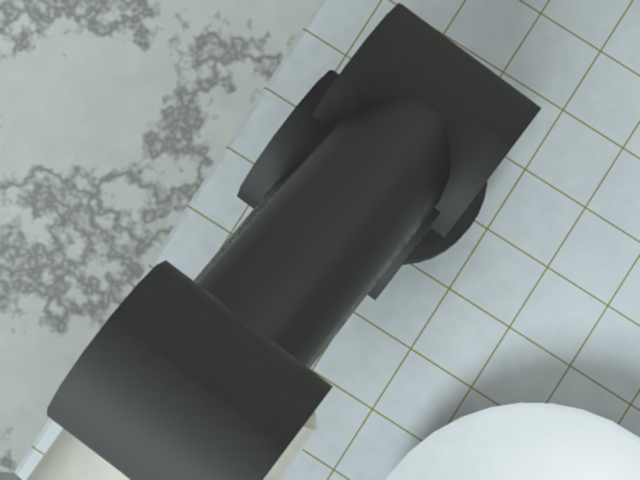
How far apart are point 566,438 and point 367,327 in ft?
0.310

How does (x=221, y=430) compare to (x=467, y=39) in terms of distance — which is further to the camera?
(x=467, y=39)

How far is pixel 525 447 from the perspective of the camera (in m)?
0.833

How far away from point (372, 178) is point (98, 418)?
0.123m

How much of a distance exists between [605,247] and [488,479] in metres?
0.109

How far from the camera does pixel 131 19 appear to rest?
1.520 metres

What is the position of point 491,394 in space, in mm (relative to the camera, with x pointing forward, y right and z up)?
(846, 72, -65)

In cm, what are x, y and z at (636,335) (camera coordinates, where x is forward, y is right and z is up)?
(84.8, 13.3, -4.0)

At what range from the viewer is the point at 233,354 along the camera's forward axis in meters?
0.532

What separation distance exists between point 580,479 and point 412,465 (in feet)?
0.233

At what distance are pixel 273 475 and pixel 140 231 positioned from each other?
2.814ft

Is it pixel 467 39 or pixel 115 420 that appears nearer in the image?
pixel 115 420

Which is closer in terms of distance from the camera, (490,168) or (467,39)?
(490,168)

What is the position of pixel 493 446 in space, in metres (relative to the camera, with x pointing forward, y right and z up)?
(0.832, 0.071, -0.085)

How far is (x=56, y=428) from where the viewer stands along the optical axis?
2.772ft

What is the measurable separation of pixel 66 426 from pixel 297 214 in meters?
0.094

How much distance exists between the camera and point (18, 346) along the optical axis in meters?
1.500

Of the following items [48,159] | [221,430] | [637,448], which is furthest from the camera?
[48,159]

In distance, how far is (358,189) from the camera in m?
0.600

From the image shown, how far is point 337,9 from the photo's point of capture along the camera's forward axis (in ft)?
2.819

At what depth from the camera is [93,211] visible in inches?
59.38

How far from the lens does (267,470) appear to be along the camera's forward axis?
524 millimetres

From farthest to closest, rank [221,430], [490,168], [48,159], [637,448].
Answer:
[48,159]
[637,448]
[490,168]
[221,430]
